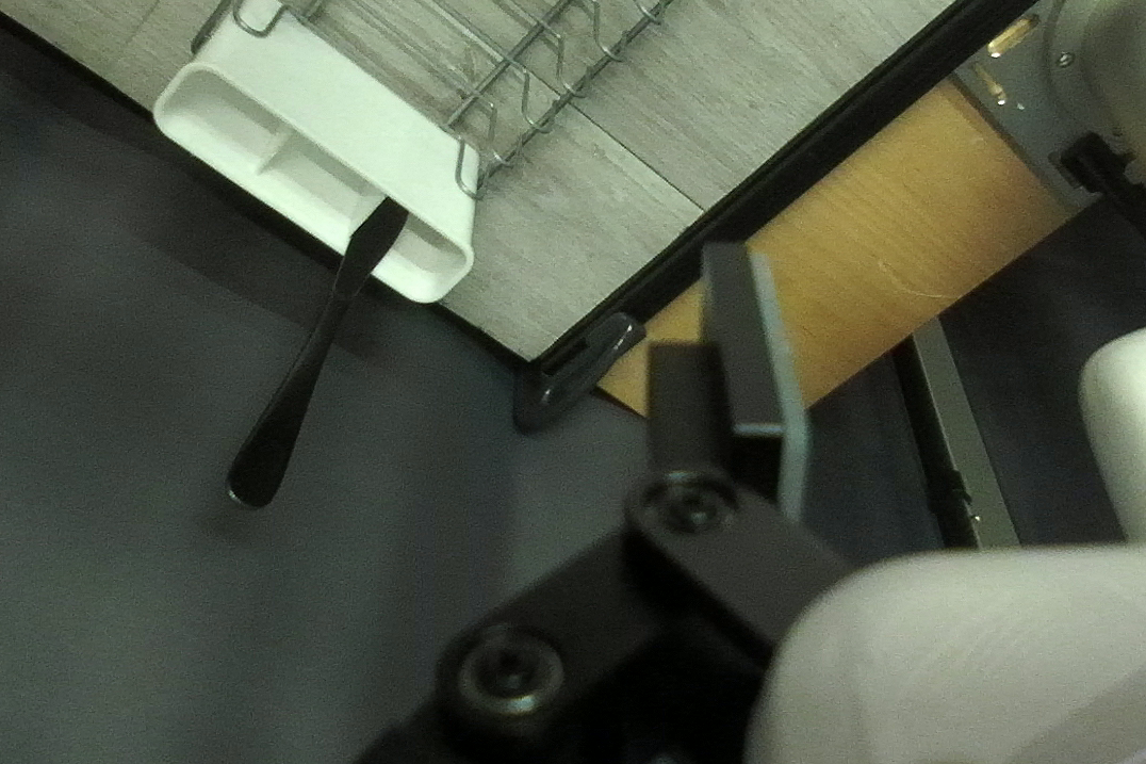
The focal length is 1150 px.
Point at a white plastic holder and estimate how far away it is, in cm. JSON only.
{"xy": [274, 107], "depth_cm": 50.9}
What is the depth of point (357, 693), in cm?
51.8
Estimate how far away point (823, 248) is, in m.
0.68
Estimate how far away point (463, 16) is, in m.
0.59
